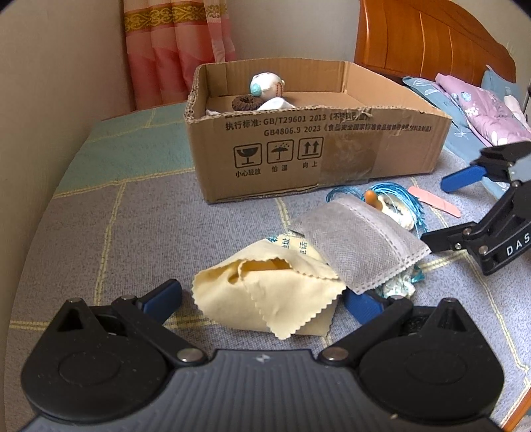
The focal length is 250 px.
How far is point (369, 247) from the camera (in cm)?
13.8
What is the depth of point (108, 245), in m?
0.173
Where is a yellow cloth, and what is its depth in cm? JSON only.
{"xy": [265, 296], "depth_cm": 11.9}
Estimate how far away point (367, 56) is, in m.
0.833
